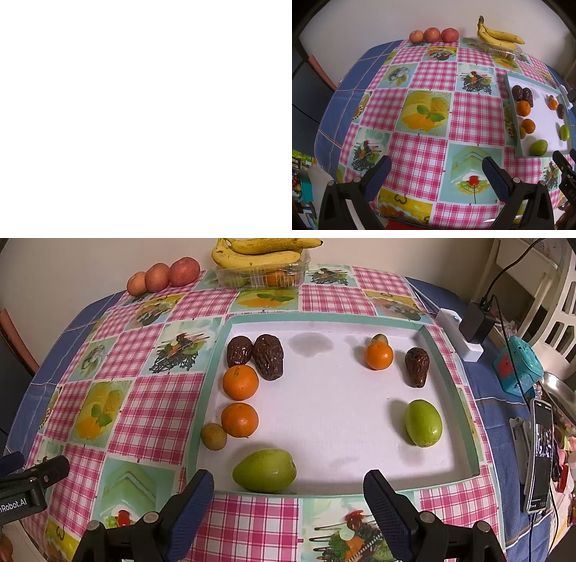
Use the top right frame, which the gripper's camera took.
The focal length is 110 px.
The vector from the surface at (490, 45) to the surface at (455, 158) has a length of 389 millimetres.
From the lens, the surface at (490, 45) is about 277 millimetres away.
In this image, the depth of the tray at (515, 78) is roughly 238 millimetres.
The range offset of the surface at (427, 76) beyond the surface at (444, 150) is 86 millimetres.
